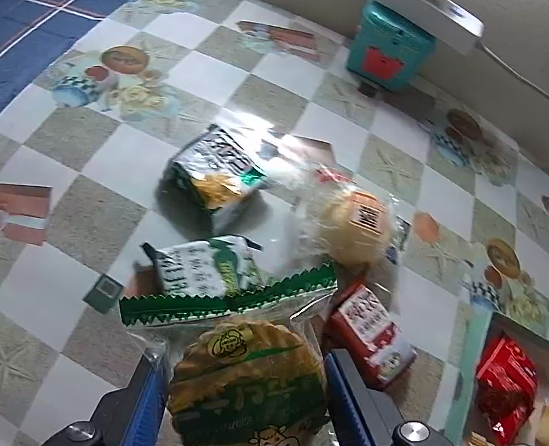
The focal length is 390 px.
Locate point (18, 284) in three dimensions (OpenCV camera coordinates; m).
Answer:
(-0.182, 0.040, 0.232)

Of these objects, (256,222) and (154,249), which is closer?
(154,249)

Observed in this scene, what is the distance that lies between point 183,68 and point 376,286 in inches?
10.82

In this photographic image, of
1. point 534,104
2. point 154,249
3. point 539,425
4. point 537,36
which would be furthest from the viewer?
point 534,104

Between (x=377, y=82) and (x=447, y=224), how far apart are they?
18.4 centimetres

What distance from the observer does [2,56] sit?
323mm

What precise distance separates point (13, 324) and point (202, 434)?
0.660ft

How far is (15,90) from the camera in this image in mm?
305

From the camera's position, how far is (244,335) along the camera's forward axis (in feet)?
0.33

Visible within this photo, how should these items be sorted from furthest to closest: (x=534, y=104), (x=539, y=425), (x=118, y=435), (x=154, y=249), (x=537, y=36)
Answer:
(x=534, y=104) > (x=537, y=36) > (x=539, y=425) > (x=154, y=249) > (x=118, y=435)

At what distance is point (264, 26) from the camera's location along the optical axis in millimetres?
428

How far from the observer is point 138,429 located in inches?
2.85

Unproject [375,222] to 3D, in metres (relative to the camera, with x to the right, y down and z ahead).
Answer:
(0.072, -0.001, 0.273)

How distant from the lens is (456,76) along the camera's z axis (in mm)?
440

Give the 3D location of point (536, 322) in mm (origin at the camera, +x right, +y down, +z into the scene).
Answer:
(279, 96, 334)

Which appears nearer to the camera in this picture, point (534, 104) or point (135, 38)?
point (135, 38)

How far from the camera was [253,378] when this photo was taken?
0.10 meters

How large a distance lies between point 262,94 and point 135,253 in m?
0.20

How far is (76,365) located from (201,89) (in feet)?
0.88

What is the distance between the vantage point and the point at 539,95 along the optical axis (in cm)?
39.9

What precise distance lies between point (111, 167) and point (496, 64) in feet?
1.48

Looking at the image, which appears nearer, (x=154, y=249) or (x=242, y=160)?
(x=154, y=249)

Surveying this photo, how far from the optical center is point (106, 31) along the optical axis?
367 millimetres
